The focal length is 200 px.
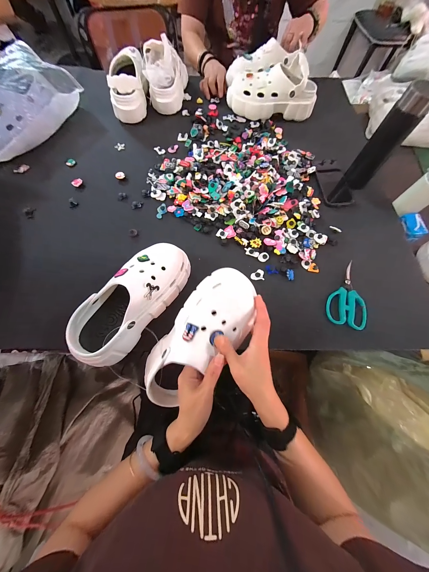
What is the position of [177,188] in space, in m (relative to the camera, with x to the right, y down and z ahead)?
(-0.097, -0.255, 0.521)

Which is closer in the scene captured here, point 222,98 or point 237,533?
point 237,533

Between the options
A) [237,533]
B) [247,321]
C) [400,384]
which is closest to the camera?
[237,533]

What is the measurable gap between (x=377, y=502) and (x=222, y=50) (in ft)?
5.294

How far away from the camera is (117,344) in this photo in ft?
1.095

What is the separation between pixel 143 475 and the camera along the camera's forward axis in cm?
27.2

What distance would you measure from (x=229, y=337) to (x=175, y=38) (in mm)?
1560

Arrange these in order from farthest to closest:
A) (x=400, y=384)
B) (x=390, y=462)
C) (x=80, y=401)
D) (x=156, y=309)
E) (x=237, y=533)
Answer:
1. (x=80, y=401)
2. (x=400, y=384)
3. (x=390, y=462)
4. (x=156, y=309)
5. (x=237, y=533)

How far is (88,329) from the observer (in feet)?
1.134

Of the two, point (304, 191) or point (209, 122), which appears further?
point (209, 122)

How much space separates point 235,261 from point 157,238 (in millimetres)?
198

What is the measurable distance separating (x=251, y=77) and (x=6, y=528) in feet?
5.106

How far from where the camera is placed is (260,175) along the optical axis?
524 millimetres

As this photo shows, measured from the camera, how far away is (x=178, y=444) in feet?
0.917

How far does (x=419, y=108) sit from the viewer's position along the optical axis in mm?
396

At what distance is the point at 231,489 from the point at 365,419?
41.5 centimetres

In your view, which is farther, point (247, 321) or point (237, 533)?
point (247, 321)

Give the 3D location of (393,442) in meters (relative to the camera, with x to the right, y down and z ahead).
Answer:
(0.378, 0.329, 0.420)

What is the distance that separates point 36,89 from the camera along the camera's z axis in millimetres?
530

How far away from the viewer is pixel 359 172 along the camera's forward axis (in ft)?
1.740

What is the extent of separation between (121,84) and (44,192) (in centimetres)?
37.1

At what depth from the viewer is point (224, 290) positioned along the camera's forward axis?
299 mm

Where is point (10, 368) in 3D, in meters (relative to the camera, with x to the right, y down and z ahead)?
(-0.854, 0.345, 0.834)
